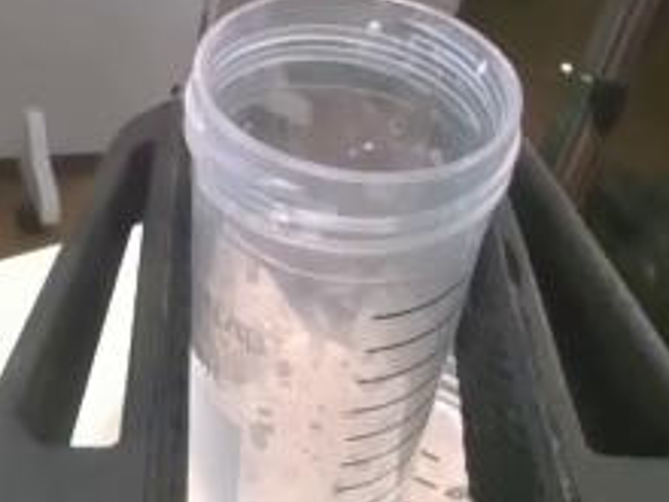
**the camera and the spot at pixel <621, 320> more than 7 in apart?**
No

**the camera and the spot at pixel <296, 269> more than 3 in apart?**
Yes

**the camera and the spot at pixel <624, 50> more than 80 in apart?**
No

**the camera and the spot at pixel <259, 473> more than 7.7 in apart?**
No

**the camera and the spot at pixel <25, 266> more than 23 in apart?**
No

**the camera and the spot at pixel <345, 25> more than 3.2 in apart?**
Yes

**So how far away from us is the spot at pixel <336, 308> in this picture? Use inches. Number only.**
4.2

